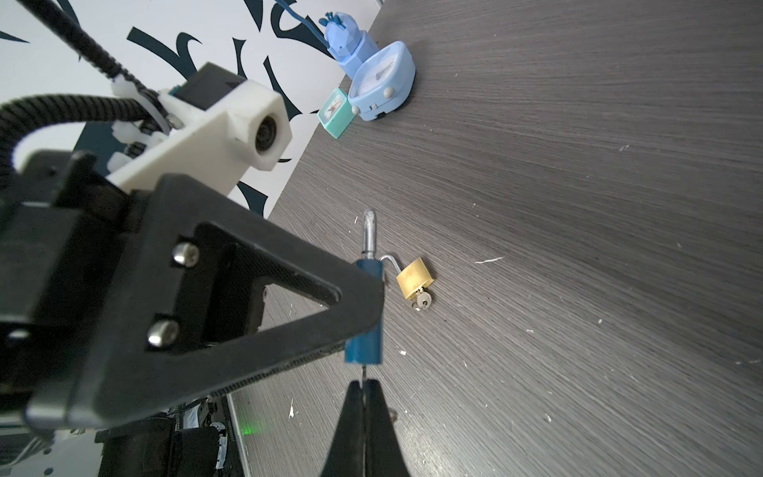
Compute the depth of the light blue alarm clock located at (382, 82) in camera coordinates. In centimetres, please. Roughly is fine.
About 36 centimetres from the camera.
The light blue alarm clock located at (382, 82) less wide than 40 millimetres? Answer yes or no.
No.
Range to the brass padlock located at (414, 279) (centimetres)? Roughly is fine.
It's roughly 27 centimetres from the lens.
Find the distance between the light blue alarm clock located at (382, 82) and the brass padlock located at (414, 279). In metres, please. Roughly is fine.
~0.25 metres
